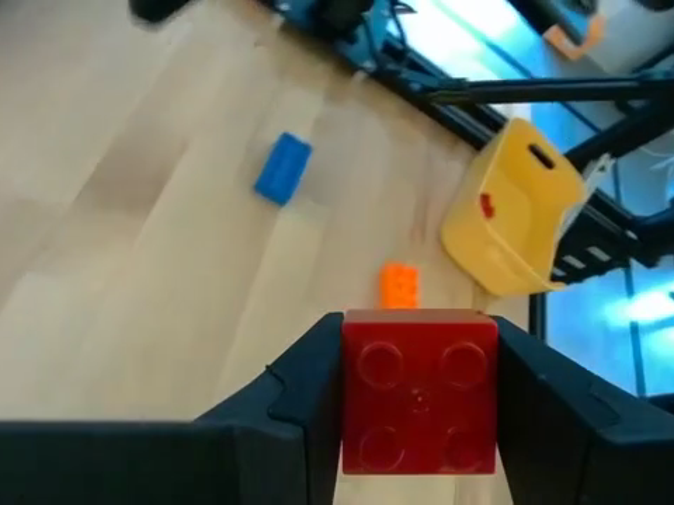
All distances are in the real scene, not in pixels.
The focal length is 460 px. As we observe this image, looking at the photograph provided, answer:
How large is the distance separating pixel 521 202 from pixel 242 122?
38.1 centimetres

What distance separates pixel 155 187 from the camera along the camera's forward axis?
0.375 meters

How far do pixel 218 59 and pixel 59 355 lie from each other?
301 millimetres

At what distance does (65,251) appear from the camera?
32.7cm

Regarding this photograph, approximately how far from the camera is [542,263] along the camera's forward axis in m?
0.536

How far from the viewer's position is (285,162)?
16.60 inches

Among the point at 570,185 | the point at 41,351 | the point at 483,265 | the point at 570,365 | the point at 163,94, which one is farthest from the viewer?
the point at 570,185

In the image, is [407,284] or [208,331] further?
[407,284]

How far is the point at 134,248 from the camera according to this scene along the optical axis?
0.350m

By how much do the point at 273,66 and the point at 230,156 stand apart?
131 mm

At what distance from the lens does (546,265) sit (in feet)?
1.734

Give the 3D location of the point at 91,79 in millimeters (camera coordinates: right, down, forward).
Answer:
(-196, -140, 383)

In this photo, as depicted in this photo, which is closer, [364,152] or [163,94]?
[163,94]

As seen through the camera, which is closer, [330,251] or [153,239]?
[153,239]

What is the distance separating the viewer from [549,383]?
6.7cm

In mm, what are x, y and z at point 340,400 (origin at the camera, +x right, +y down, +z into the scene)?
(1, 28, 86)

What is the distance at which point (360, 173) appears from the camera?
493 mm

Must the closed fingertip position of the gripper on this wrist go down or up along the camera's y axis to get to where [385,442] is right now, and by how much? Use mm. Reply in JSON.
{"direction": "down", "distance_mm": 19}

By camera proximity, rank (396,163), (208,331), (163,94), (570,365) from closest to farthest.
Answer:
(570,365)
(208,331)
(163,94)
(396,163)

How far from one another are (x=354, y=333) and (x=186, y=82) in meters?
0.401

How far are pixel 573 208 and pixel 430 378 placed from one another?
0.572 metres

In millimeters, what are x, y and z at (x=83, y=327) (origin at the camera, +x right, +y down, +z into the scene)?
(-167, 50, 316)

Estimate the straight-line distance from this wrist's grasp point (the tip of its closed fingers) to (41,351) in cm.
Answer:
28.3

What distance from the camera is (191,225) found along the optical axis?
0.378m

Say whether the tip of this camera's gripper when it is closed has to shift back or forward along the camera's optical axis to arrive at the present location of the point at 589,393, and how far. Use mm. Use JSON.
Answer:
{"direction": "back", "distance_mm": 44}

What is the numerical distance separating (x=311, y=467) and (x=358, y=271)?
38.1 centimetres

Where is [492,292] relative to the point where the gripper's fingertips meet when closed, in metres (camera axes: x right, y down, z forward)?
(0.160, 0.026, 0.405)
